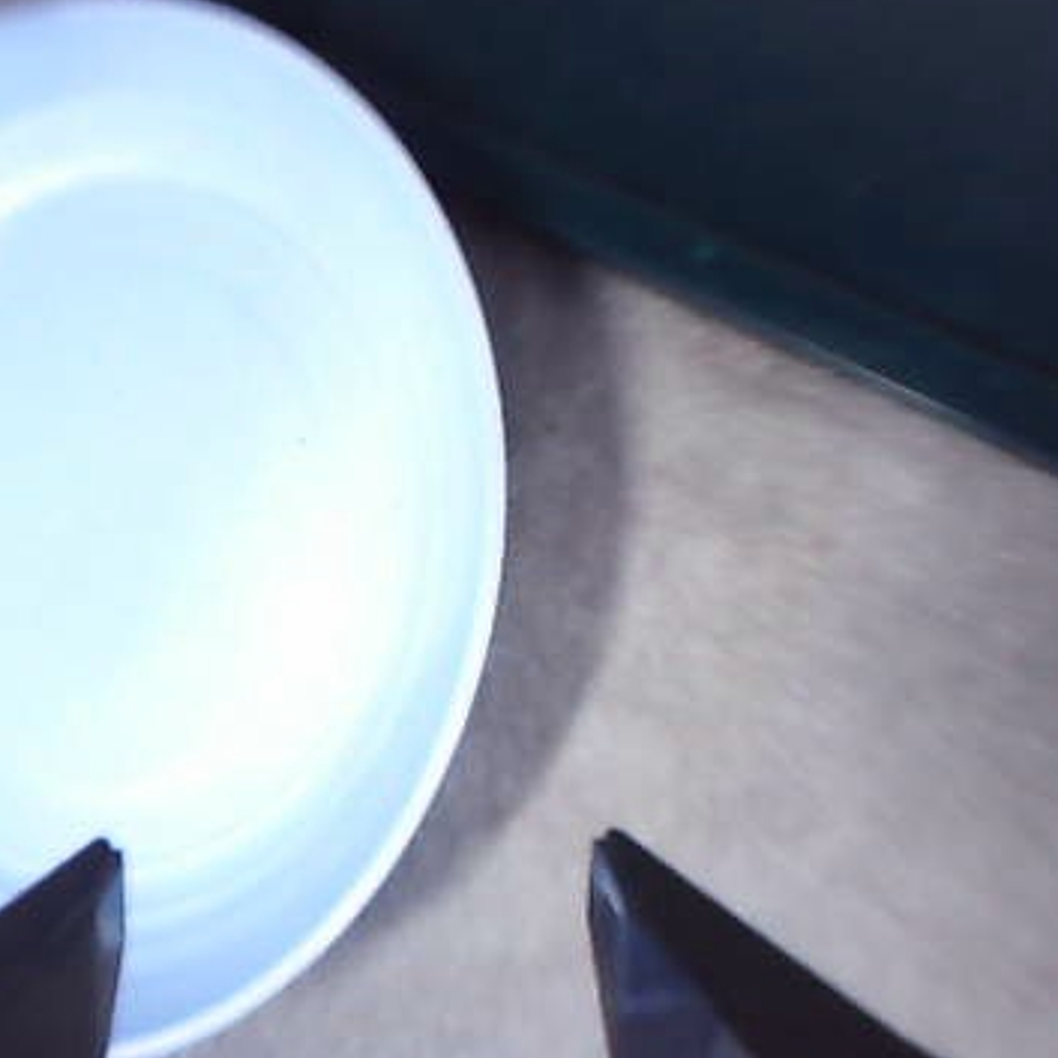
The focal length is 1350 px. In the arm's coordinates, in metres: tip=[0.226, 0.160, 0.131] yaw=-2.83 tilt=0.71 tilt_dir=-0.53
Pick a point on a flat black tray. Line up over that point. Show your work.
Flat black tray: pixel (810, 82)
Going straight down, the gripper lands at: (690, 824)
Error right in the image ~ 0.023 m
Error up in the image ~ 0.117 m
Image right, in the arm's axes = (cos(yaw), sin(yaw)) = (cos(-2.83), sin(-2.83)) = (-0.952, -0.307)
Image up, in the arm's axes = (-sin(yaw), cos(yaw)) = (0.307, -0.952)
Move = error right * image right + error up * image up = 0.023 * (-0.952, -0.307) + 0.117 * (0.307, -0.952) = (0.014, -0.118) m
Goal = tip + move = (0.226, 0.160) + (0.014, -0.118) = (0.240, 0.042) m
Length of the move = sqrt(0.014**2 + (-0.118)**2) = 0.119 m
Already lined up (within 0.02 m)? 0.119 >= 0.02, so no
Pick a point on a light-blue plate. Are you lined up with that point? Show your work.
Light-blue plate: pixel (94, 469)
Going straight down, the gripper lands at: (690, 824)
Error right in the image ~ -0.121 m
Error up in the image ~ 0.067 m
Image right, in the arm's axes = (cos(yaw), sin(yaw)) = (cos(-2.83), sin(-2.83)) = (-0.952, -0.307)
Image up, in the arm's axes = (-sin(yaw), cos(yaw)) = (0.307, -0.952)
Move = error right * image right + error up * image up = -0.121 * (-0.952, -0.307) + 0.067 * (0.307, -0.952) = (0.136, -0.027) m
Goal = tip + move = (0.226, 0.160) + (0.136, -0.027) = (0.362, 0.133) m
Length of the move = sqrt(0.136**2 + (-0.027)**2) = 0.139 m
Lined up (within 0.02 m)? 0.139 >= 0.02, so no
